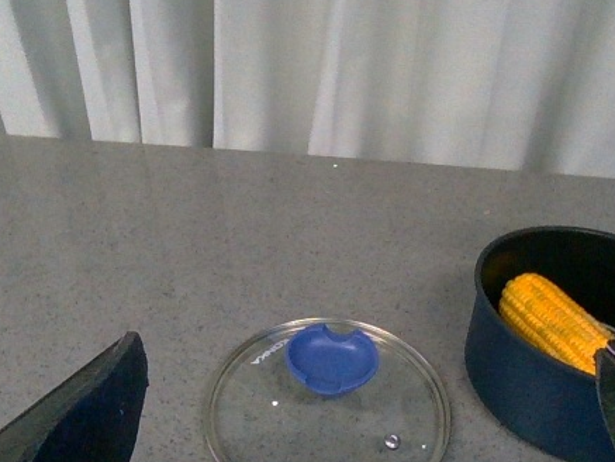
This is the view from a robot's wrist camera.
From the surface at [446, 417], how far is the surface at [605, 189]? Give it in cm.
45.0

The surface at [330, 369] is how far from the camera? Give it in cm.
36.6

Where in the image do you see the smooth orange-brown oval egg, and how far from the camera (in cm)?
not in the image

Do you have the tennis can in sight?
no

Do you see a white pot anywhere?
no

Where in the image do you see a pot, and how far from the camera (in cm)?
[541, 385], 33.6 cm

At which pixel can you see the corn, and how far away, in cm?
[556, 321], 38.7 cm

